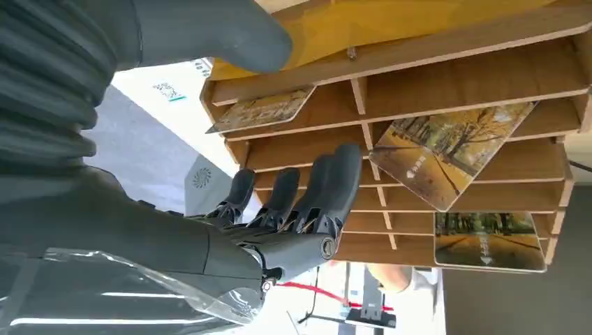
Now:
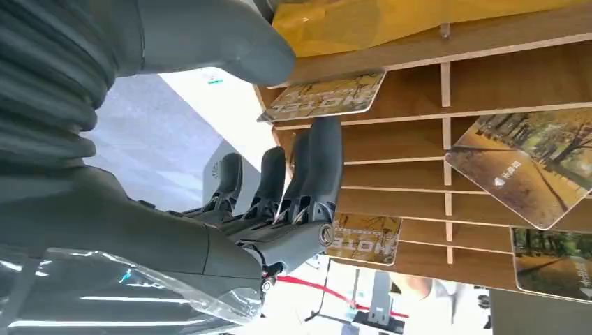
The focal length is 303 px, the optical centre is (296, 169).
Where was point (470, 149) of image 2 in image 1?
[388, 148]
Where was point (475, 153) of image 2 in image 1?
[392, 152]
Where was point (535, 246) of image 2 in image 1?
[451, 226]
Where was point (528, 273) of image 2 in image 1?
[444, 249]
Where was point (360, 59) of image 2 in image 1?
[289, 78]
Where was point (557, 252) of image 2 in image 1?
[467, 230]
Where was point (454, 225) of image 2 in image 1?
[390, 214]
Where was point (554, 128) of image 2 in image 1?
[448, 127]
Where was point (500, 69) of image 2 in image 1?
[404, 80]
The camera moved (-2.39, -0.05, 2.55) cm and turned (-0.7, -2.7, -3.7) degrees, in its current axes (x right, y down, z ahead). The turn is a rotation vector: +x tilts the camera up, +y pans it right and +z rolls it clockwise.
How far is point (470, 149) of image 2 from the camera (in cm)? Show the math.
In image 1: (388, 148)
Lens distortion: small
Corrected for the turn = (388, 148) rotated by (0.7, 2.7, 3.7) degrees = (405, 150)
Parallax in x = 405 - 470 = -65 px
Pixels from centre = 405 - 296 = 109 px
Depth = (focal length * move right - pixels from centre * move ahead) / parallax = (303 * (-2.39) - 109 * 2.55) / (-65) = (-724.17 - 277.95) / (-65) = -1002.12 / (-65) = 15.4 cm
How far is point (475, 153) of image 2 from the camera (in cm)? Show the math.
In image 1: (392, 152)
Lens distortion: small
Corrected for the turn = (392, 152) rotated by (0.7, 2.7, 3.7) degrees = (409, 155)
Parallax in x = 409 - 475 = -66 px
Pixels from centre = 409 - 296 = 113 px
Depth = (focal length * move right - pixels from centre * move ahead) / parallax = (303 * (-2.39) - 113 * 2.55) / (-66) = (-724.17 - 288.15) / (-66) = -1012.32 / (-66) = 15.3 cm
